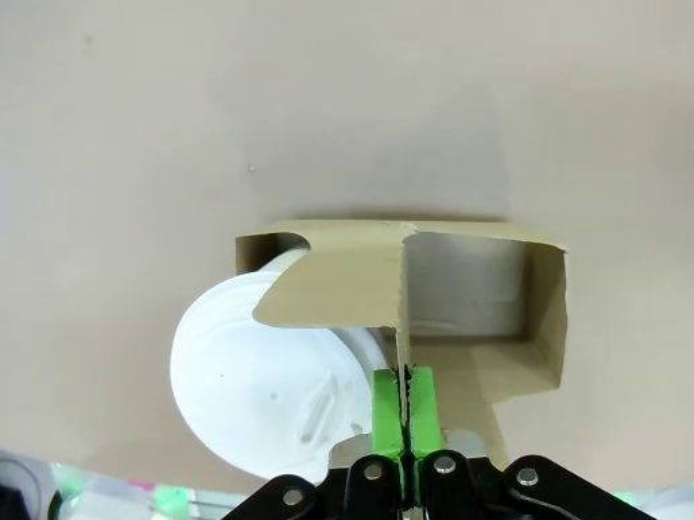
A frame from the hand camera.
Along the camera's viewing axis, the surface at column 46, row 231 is 40.7 cm out.
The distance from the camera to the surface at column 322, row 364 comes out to 19.5 cm.
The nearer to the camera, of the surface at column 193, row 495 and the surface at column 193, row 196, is the surface at column 193, row 196.
